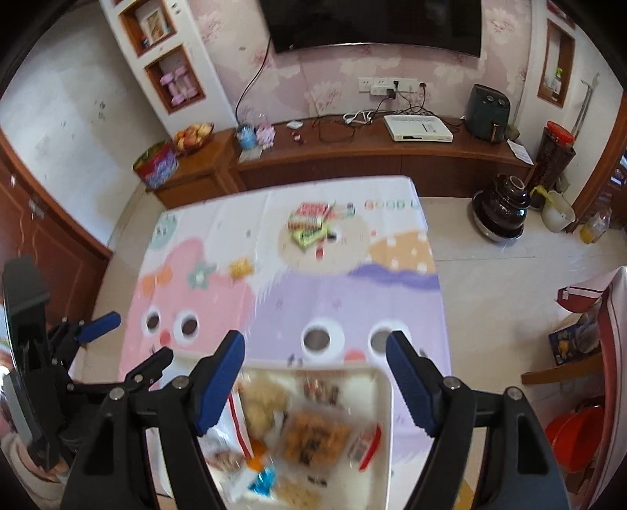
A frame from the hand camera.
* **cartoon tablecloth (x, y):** column 353, row 298
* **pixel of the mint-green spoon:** Mint-green spoon not visible.
